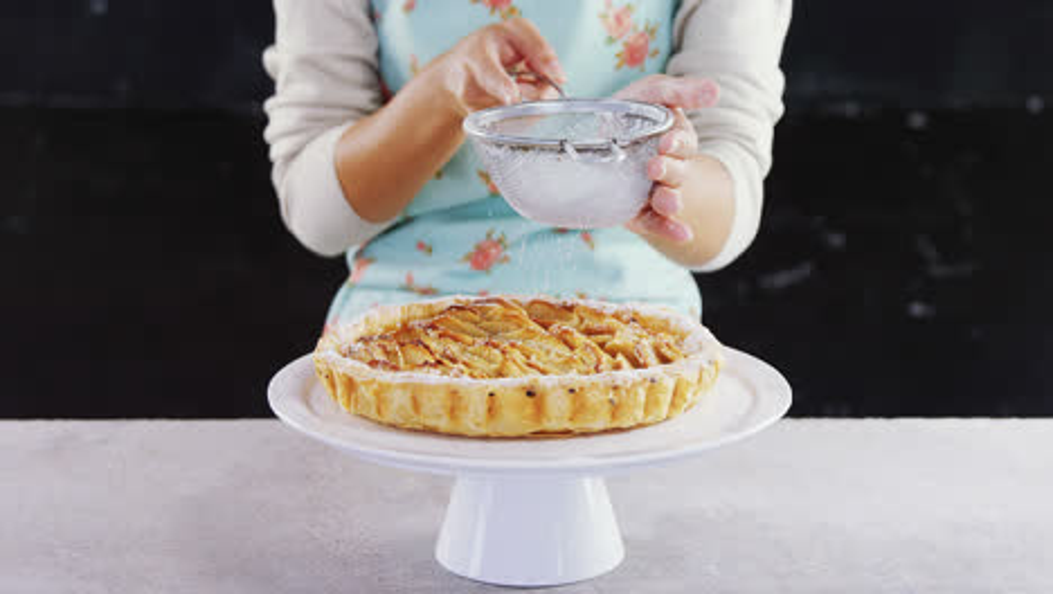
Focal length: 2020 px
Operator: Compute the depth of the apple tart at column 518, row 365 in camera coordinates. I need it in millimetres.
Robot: 1314
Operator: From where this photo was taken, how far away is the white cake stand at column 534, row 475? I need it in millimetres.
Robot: 1207
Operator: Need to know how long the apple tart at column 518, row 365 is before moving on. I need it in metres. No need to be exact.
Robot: 0.27
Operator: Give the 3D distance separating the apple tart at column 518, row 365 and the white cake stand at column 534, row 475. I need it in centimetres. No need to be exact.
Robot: 12
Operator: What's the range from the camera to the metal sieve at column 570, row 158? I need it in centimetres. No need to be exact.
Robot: 130
